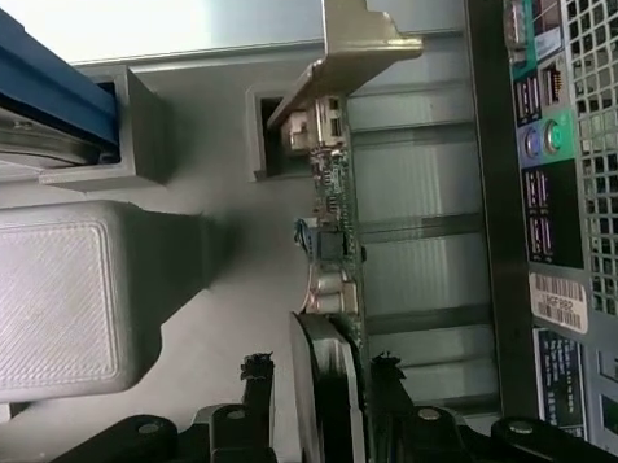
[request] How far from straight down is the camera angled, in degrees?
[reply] ~3 degrees.
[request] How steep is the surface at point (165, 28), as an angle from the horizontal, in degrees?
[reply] ~0 degrees.
